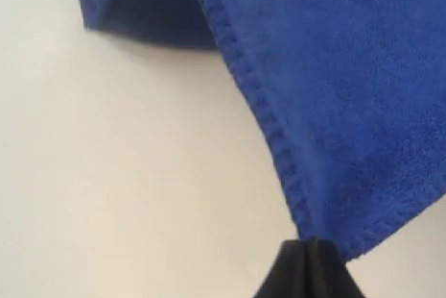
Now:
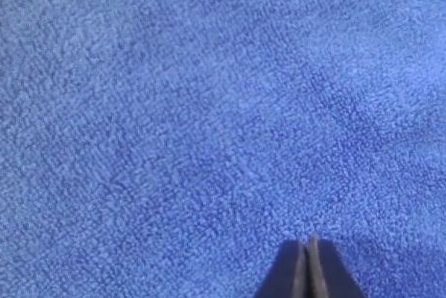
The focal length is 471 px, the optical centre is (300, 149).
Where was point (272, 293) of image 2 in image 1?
on the gripper
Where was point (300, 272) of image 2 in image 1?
on the gripper
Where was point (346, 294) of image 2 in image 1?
on the gripper
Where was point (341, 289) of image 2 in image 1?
on the gripper
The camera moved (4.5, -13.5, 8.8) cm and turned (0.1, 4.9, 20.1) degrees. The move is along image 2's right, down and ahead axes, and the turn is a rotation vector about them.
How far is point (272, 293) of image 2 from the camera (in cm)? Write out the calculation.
Match in image 1: it moves with the camera, so can't triangulate
Estimated depth ≈ 8.9 cm
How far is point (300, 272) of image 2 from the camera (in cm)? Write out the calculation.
Match in image 1: it moves with the camera, so can't triangulate
Estimated depth ≈ 9.7 cm
